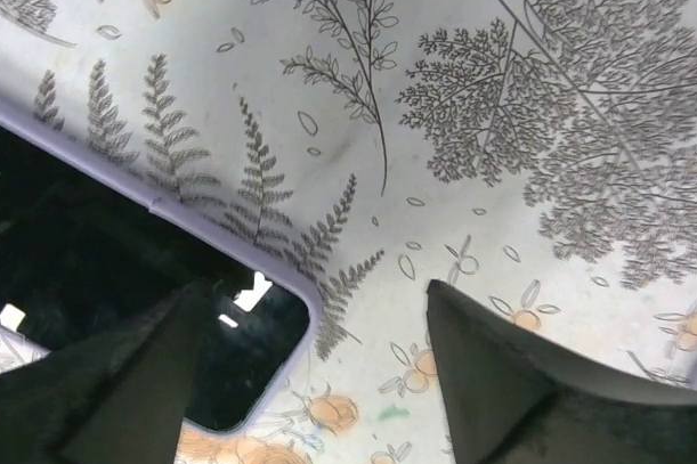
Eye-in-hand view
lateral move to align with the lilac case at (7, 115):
Left: 10 cm
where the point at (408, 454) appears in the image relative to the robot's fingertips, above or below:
Below
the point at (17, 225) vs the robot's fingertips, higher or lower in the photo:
Higher
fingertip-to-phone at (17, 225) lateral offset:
Left: 10 cm
